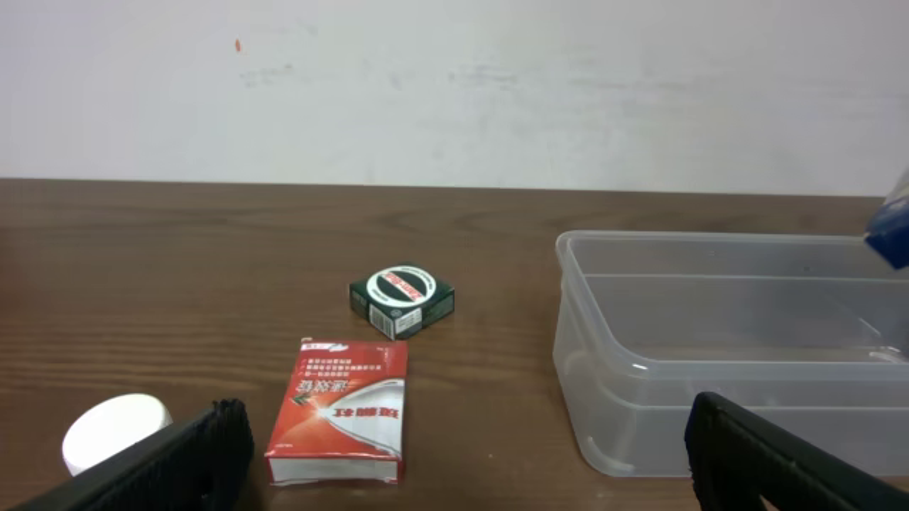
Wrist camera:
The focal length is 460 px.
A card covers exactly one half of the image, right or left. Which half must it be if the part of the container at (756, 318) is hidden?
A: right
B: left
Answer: A
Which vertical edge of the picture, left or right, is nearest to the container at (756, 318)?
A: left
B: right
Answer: B
